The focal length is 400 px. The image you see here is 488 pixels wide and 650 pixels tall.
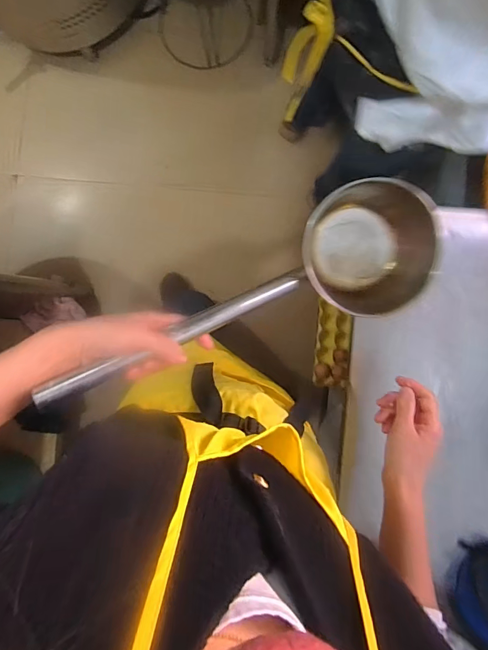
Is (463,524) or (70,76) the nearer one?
(463,524)

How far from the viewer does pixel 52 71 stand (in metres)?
1.473

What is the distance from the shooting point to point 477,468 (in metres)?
0.772

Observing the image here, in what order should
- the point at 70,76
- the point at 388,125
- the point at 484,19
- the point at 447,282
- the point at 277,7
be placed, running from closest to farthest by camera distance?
the point at 484,19 < the point at 388,125 < the point at 447,282 < the point at 277,7 < the point at 70,76

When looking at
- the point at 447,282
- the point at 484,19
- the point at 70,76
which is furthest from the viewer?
the point at 70,76

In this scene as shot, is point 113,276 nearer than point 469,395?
No

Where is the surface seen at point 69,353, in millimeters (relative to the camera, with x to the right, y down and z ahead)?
(-174, 26, 395)

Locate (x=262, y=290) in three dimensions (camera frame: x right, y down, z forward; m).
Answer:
(0.021, -0.043, 0.471)

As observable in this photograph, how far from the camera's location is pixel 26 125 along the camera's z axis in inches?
59.25

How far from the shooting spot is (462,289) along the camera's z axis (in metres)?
0.711

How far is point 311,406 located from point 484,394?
79.6 centimetres

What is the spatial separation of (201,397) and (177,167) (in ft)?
4.520

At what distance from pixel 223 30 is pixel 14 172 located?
1.002m

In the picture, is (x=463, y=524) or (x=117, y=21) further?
(x=117, y=21)

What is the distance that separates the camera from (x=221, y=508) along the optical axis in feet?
0.940

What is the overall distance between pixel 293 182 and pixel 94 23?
36.51 inches

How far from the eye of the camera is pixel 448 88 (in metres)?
0.442

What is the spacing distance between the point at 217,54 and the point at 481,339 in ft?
4.574

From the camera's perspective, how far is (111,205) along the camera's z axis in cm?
168.6

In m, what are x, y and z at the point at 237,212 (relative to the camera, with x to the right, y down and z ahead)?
(-0.033, -0.488, 1.669)

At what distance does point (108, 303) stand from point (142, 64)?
0.971m

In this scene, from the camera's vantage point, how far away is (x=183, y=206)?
1.693m

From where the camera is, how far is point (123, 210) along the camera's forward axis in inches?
66.86
